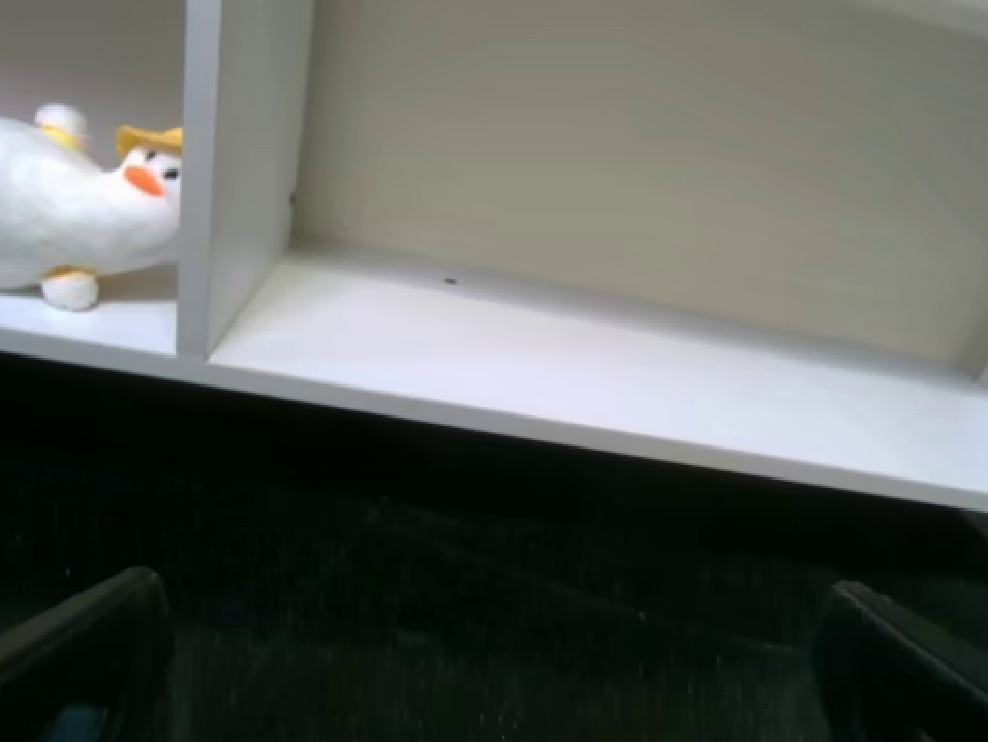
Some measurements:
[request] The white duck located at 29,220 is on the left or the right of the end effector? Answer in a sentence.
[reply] It's left for the white duck located at 29,220.
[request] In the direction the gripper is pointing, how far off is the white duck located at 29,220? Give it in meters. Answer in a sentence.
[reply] It's 0.203 meters.
